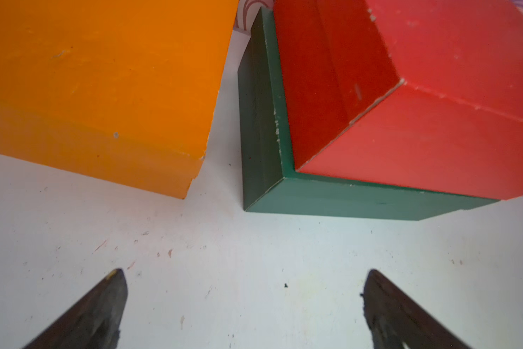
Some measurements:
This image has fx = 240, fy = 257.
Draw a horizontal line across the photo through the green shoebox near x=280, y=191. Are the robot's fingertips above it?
No

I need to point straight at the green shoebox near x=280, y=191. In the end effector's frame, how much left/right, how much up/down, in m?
0.042 m to the right, 0.059 m down

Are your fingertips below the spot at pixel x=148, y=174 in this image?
Yes

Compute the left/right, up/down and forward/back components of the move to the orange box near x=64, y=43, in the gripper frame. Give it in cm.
15.4 cm to the left, 7.1 cm up, 16.2 cm forward

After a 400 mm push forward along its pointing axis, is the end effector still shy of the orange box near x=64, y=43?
No

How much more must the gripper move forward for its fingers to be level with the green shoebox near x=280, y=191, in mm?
Approx. 139 mm

